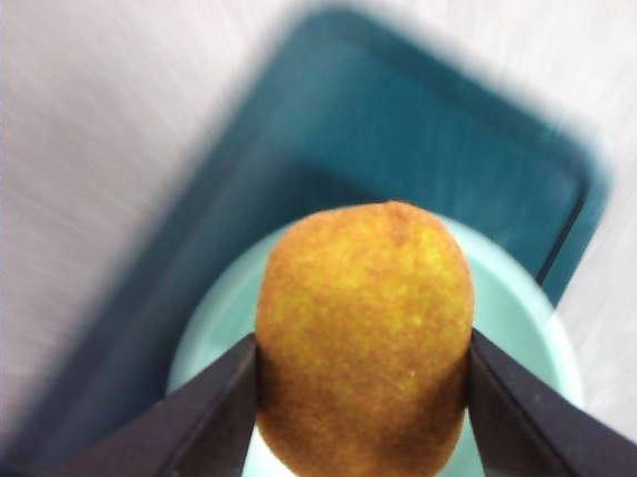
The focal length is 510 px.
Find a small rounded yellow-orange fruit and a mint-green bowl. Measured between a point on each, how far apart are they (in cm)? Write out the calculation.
Small rounded yellow-orange fruit: at (367, 301), depth ≈ 10.9 cm
Mint-green bowl: at (515, 315), depth ≈ 17.1 cm
Offset across the image ≈ 5.2 cm
Depth offset = 17.1 − 10.9 = 6.2 cm
Total distance = √(offset across the image² + depth offset²) = √(5.2² + 6.2²) = 8.1 cm
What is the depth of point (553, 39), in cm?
25.2
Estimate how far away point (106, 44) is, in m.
0.236
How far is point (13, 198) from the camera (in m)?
0.221
